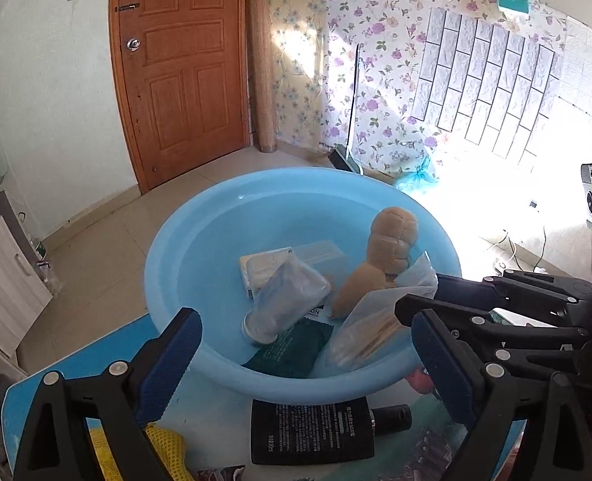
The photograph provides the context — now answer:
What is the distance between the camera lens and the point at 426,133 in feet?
3.791

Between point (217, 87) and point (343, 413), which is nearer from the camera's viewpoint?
point (343, 413)

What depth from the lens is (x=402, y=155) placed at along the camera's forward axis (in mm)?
1304

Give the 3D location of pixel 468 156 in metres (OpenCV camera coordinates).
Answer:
(0.807, -0.389, 1.058)

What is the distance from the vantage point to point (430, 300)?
132mm

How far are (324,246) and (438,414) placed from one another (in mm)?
191

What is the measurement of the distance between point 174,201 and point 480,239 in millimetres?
1636

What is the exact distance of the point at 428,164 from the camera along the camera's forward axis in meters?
1.187

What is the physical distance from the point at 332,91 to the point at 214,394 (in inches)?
60.79

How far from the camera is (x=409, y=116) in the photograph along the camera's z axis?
1.163 metres

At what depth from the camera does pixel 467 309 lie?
4.52 inches

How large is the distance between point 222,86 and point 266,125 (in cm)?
40.9

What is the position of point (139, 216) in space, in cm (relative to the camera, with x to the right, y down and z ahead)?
(-84.5, -12.6, 130.3)

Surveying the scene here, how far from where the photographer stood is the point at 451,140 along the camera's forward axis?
3.550 feet

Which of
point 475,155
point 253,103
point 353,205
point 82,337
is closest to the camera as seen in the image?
point 353,205

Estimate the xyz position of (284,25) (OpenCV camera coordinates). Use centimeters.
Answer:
(-8.4, -130.4, 129.0)

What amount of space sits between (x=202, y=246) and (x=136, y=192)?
1.466 metres

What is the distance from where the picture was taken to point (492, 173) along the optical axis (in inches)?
39.54

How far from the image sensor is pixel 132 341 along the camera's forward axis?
235mm

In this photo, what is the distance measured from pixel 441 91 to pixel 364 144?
547 mm

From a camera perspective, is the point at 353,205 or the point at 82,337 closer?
the point at 353,205

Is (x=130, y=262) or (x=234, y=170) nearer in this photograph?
(x=130, y=262)

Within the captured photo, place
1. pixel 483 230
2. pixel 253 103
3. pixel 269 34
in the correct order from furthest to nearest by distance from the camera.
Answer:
pixel 253 103, pixel 269 34, pixel 483 230
